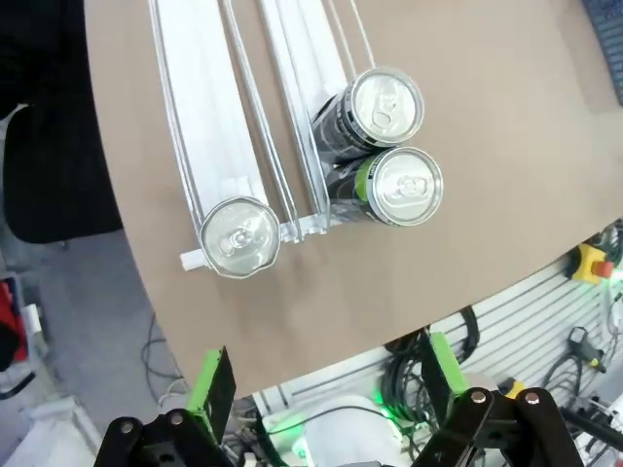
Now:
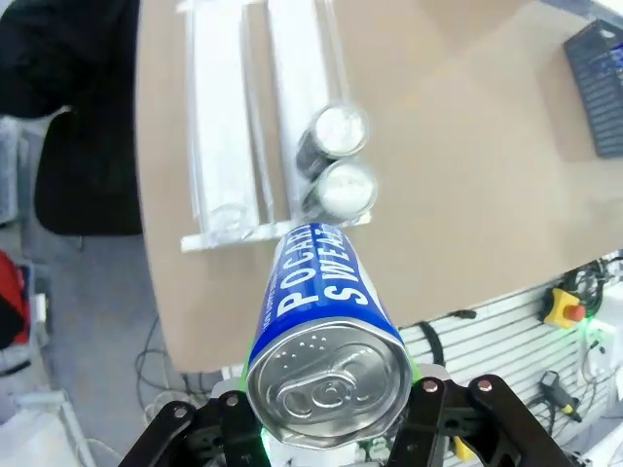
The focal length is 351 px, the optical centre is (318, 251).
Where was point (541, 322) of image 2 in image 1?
[569, 278]
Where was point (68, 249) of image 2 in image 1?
[52, 251]
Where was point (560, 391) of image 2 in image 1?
[587, 346]
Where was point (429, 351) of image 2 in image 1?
[463, 324]
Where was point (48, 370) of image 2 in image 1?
[53, 378]
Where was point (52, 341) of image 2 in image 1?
[52, 349]
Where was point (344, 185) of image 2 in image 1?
[400, 183]
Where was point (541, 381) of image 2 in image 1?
[569, 338]
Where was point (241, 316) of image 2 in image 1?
[267, 336]
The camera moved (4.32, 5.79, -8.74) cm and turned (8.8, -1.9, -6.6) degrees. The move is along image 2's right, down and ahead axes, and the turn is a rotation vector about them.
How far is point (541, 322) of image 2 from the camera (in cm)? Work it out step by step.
In image 1: (569, 278)
Lens distortion: too large to triangulate
Depth ≈ 69.7 cm
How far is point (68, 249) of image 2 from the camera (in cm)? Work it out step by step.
In image 1: (52, 251)
Lens distortion: too large to triangulate
Depth ≈ 119.6 cm
